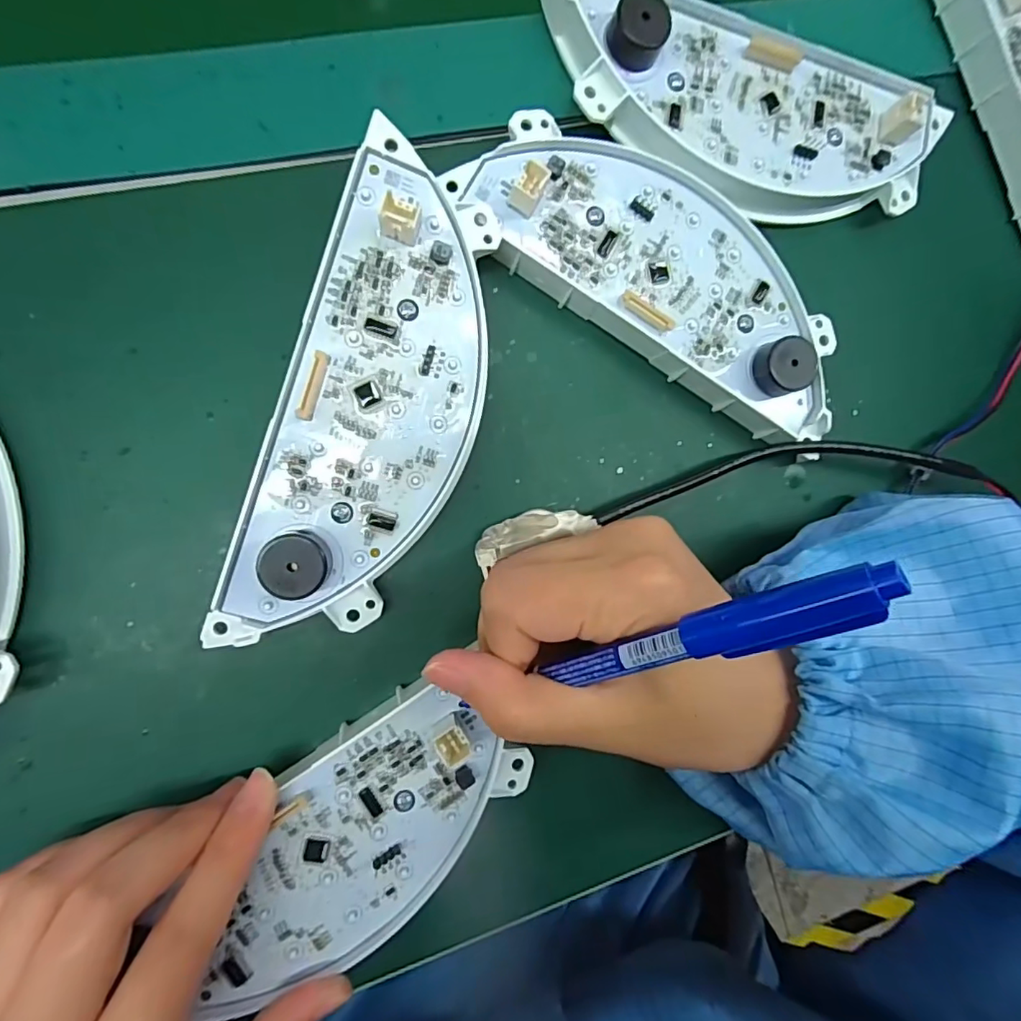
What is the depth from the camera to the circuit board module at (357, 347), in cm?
18.9
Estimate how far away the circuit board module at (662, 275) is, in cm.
21.4
